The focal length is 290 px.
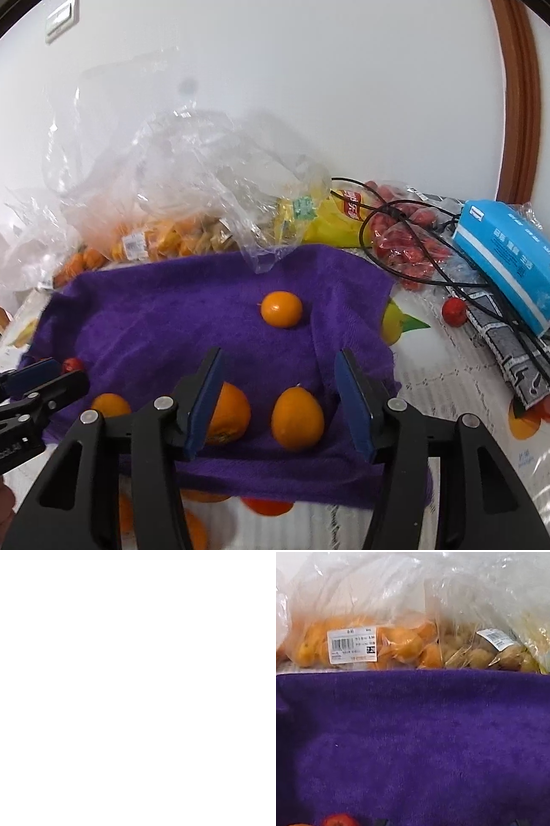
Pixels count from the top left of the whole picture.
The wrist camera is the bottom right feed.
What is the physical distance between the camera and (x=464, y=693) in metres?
0.263

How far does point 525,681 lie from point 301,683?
0.665ft

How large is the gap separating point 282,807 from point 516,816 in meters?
0.157

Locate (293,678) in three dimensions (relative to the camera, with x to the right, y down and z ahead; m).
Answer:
(-0.101, -0.013, 0.237)

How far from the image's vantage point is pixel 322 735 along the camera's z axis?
231 mm

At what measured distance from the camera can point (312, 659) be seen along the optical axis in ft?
1.023

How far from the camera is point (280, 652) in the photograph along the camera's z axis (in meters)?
0.311

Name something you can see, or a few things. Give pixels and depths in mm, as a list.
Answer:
- purple towel [436, 755]: 218 mm

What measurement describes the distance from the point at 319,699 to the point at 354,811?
0.343 ft

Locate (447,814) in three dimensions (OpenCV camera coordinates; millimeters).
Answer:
(21, 81, 175)

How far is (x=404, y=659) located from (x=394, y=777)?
137mm

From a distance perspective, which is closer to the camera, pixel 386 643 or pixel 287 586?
pixel 287 586

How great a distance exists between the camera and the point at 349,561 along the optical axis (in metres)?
0.160

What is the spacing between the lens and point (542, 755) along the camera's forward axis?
0.737 feet

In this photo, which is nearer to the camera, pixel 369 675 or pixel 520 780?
pixel 520 780

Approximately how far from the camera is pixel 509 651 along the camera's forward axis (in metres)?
0.307

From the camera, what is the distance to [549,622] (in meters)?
0.231
